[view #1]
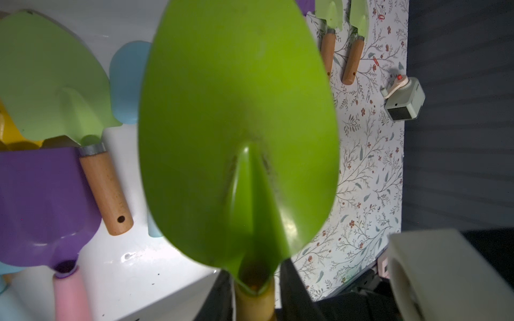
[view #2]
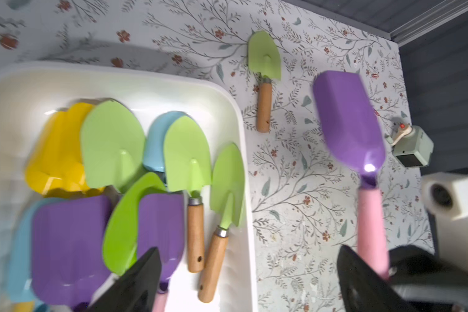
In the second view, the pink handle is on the right.
